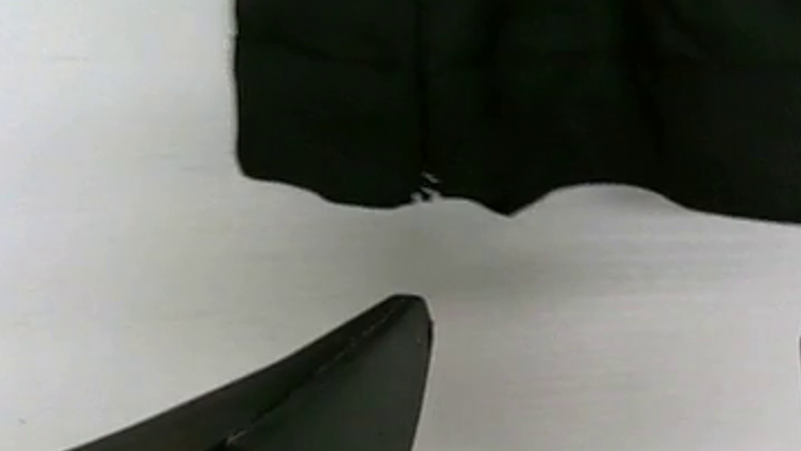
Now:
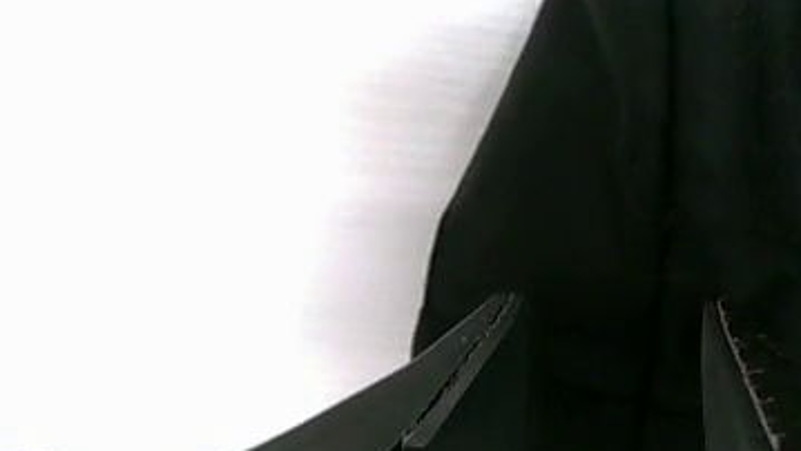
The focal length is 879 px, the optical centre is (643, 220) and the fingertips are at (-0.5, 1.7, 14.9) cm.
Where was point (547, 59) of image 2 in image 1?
out of view
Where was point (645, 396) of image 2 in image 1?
[423, 70]
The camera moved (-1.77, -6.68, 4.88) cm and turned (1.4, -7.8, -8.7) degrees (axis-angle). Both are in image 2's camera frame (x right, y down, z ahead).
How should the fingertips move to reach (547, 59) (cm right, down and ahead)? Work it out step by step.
Same point in image 1: out of view, so can't triangulate
Estimated depth: about 16.1 cm
Right of the camera = (x - centre x) * depth / focal length = (547 - 643) * 16.1 / 879 = -1.8 cm
Down from the camera = (y - centre y) * depth / focal length = (59 - 220) * 16.1 / 879 = -2.9 cm
Offset = (right, down, depth) - fingertips = (-1.8, -2.9, 16.1) - (-0.5, 1.7, 14.9) = (-1.3, -4.6, 1.2) cm
Would closing now pinch that exact spot? no
